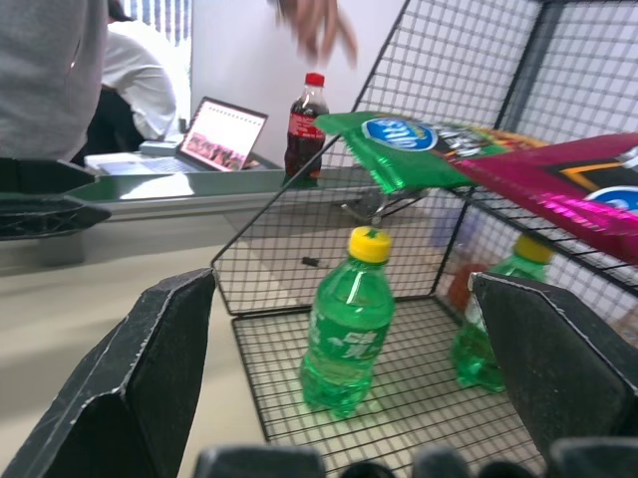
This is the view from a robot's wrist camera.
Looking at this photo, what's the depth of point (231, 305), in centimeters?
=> 42.9 centimeters
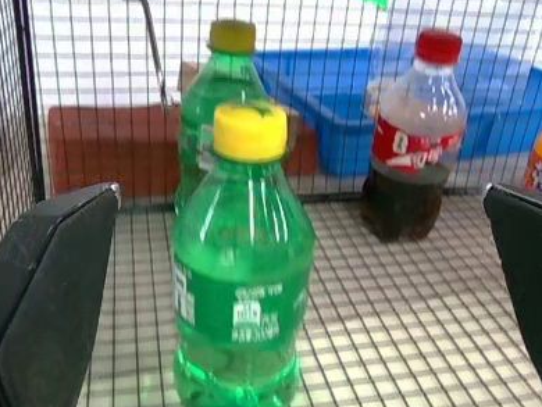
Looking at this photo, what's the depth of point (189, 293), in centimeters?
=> 22.9 centimeters
